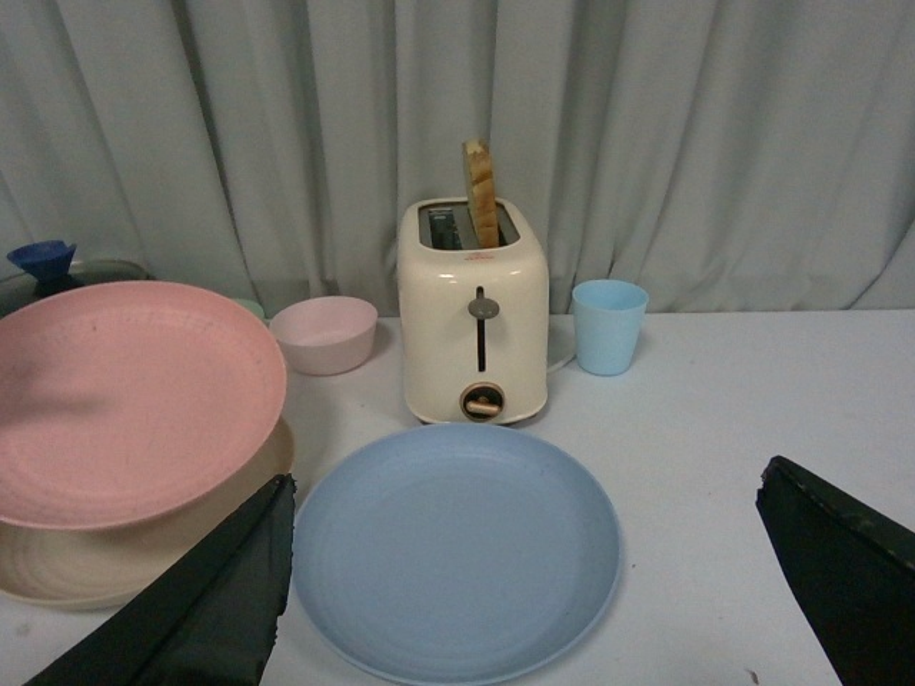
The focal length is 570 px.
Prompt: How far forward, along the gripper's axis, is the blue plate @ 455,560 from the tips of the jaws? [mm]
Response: ~194 mm

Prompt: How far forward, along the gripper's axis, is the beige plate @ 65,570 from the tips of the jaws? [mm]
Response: ~189 mm

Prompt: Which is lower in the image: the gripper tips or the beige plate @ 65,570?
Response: the beige plate @ 65,570

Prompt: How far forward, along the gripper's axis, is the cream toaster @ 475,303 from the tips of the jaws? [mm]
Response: ~327 mm

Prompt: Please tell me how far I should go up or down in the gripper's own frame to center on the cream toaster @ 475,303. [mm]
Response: down: 121 mm

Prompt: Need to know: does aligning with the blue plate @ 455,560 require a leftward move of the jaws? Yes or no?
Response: yes

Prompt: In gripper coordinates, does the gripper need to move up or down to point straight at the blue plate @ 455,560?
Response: down

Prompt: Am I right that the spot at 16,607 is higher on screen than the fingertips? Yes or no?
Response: no

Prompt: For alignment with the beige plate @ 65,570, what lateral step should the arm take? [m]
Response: left: 0.286 m

